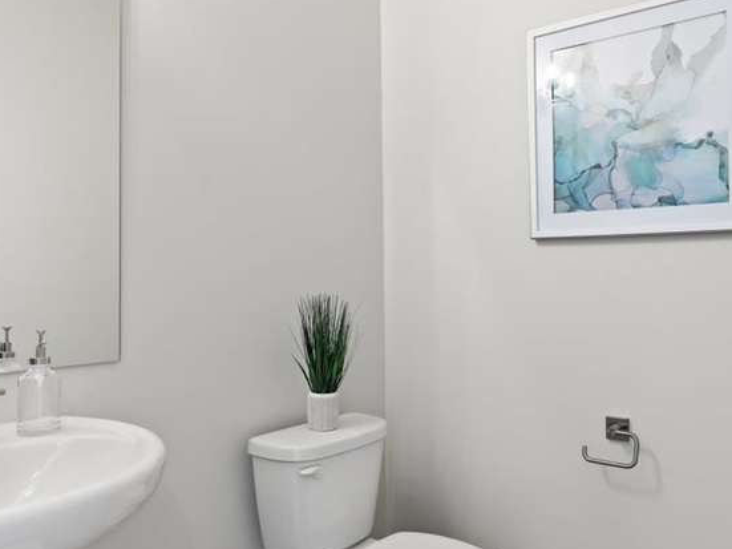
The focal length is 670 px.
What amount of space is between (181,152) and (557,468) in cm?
132

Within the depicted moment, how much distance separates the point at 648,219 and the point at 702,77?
366mm

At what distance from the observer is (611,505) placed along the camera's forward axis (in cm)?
175

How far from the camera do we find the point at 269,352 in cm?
193

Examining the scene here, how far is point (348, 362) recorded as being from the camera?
2.14 metres

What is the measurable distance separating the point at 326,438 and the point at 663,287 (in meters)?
0.97

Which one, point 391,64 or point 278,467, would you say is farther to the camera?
point 391,64

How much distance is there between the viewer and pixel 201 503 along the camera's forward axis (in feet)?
5.76

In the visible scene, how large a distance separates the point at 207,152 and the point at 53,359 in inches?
24.7

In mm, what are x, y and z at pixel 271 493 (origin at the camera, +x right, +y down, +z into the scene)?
(-239, 574, 1774)

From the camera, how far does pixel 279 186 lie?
1970mm

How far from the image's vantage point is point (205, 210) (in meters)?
1.79

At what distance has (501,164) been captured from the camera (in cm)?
199

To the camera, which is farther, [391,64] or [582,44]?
[391,64]

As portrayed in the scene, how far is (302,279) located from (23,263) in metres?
0.76

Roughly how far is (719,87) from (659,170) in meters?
0.24

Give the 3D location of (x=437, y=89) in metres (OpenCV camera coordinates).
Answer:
(0.24, -0.59, 2.15)

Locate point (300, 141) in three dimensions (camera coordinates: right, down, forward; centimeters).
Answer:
(-18, -39, 204)

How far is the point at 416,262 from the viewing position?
2.21m

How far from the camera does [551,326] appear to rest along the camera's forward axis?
1.87 metres

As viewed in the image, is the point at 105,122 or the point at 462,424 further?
the point at 462,424
